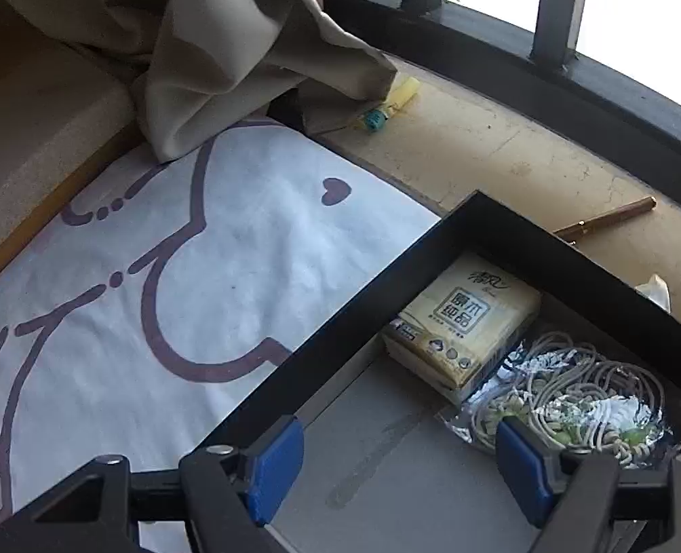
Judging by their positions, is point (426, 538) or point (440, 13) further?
point (440, 13)

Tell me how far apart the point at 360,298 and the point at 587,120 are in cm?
21.7

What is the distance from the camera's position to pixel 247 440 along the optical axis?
221 millimetres

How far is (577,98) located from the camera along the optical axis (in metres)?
0.307

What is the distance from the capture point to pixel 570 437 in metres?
0.211

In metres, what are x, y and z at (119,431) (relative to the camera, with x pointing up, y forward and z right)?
(-0.091, 0.279, -0.138)

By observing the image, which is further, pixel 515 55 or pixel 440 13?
pixel 440 13

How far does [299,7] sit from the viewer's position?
1.205 ft

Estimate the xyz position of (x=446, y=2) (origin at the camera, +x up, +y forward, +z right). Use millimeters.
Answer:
(234, 379, 83)

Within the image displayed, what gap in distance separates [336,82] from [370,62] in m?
0.035

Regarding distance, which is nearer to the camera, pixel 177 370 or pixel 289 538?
pixel 289 538

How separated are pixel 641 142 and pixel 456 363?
7.91 inches

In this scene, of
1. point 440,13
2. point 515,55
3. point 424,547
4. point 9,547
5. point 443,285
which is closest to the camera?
point 9,547

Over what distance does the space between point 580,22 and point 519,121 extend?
15.5 cm

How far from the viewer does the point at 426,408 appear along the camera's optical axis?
0.260 metres

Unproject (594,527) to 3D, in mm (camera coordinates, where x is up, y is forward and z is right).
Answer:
(-39, 64, 38)

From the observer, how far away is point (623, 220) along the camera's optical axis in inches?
14.48

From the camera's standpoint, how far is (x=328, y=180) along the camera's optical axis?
369 mm

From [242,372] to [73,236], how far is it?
0.211 meters

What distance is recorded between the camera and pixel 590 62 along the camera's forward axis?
0.314 meters

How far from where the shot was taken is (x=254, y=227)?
34.6 centimetres

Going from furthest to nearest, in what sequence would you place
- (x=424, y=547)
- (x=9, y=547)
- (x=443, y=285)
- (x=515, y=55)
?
(x=515, y=55), (x=443, y=285), (x=424, y=547), (x=9, y=547)

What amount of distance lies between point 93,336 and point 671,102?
0.435 metres
